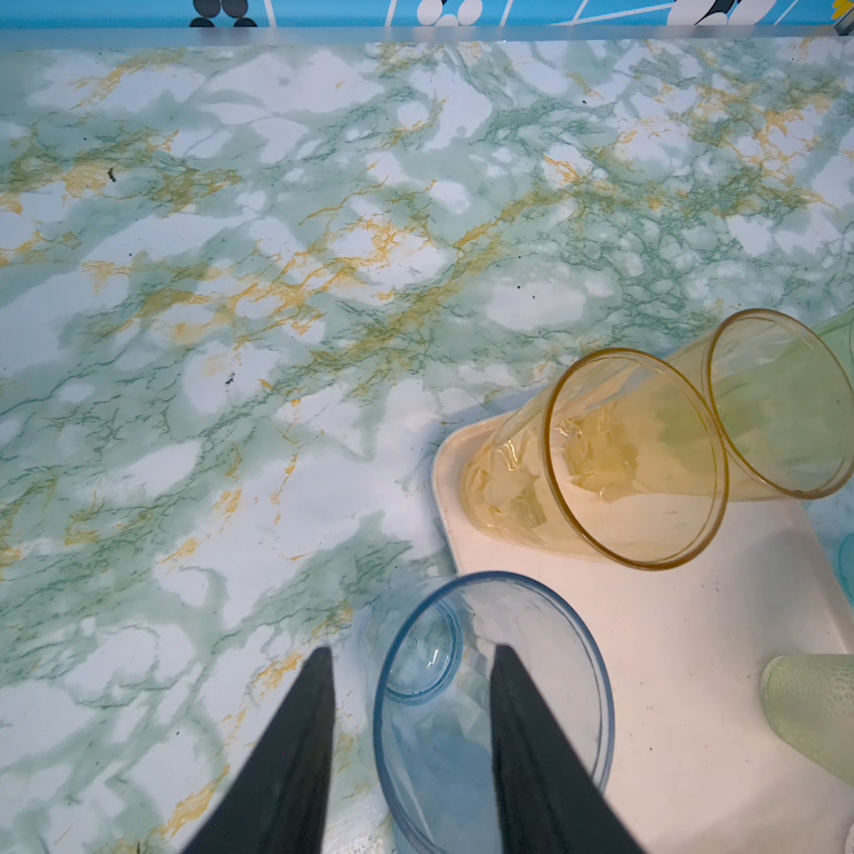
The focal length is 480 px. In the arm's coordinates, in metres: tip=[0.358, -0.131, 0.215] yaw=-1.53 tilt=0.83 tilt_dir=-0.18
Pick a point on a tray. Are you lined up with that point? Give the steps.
Tray: at (710, 787)
Where the gripper would land if it went straight down: (322, 612)
Gap right in the image: about 0.249 m
Gap up in the image: about -0.102 m
Image right, in the arm's axes = (cos(yaw), sin(yaw)) = (cos(-1.53), sin(-1.53)) = (0.041, -0.999)
Image up, in the arm's axes = (-sin(yaw), cos(yaw)) = (0.999, 0.041)
Move = gap right * image right + gap up * image up = 0.249 * (0.041, -0.999) + (-0.102) * (0.999, 0.041) = (-0.092, -0.253) m
Target = tip + move = (0.358, -0.131) + (-0.092, -0.253) = (0.266, -0.384) m
Distance to move = sqrt((-0.092)^2 + (-0.253)^2) = 0.269 m
Lined up (within 0.02 m)? 0.269 >= 0.02, so no
